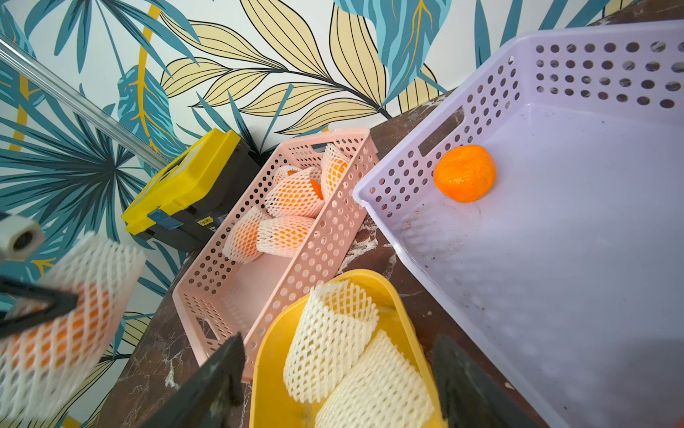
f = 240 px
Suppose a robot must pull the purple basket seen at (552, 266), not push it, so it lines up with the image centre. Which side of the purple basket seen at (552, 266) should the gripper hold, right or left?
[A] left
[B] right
A
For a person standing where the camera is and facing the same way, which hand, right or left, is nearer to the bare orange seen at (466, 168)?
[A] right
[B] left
A
